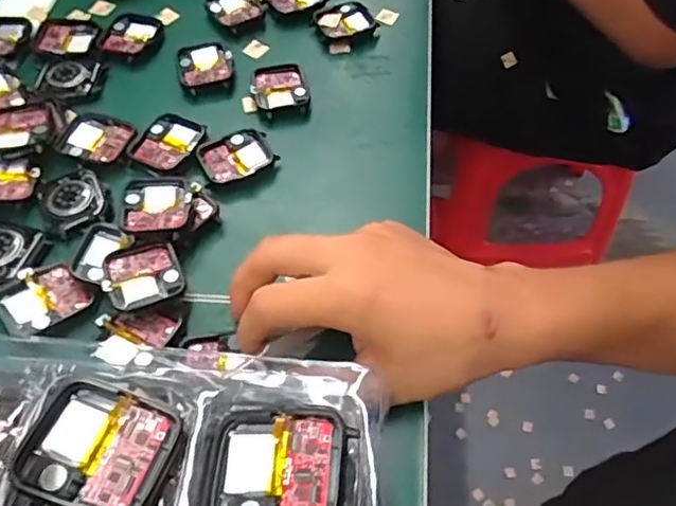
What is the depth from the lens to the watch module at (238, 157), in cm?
38.5
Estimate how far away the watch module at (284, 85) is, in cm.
42.8
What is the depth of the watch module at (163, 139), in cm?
39.3
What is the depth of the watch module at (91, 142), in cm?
39.2
